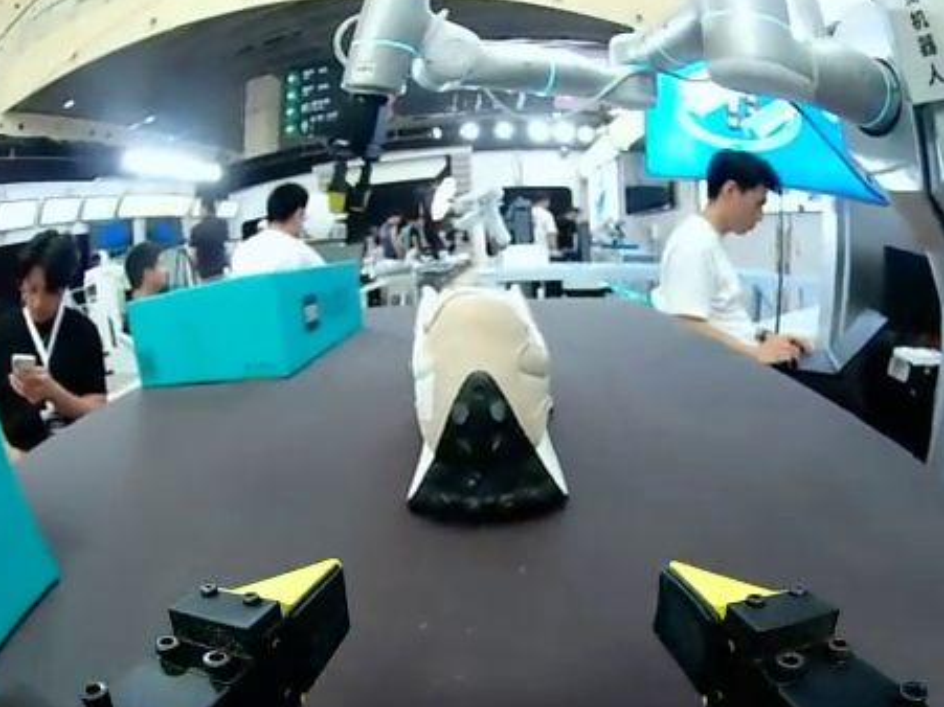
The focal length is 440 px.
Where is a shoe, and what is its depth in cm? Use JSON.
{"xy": [490, 465], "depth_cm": 23.0}
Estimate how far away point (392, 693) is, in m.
0.136
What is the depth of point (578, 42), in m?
4.387
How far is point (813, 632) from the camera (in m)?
0.061
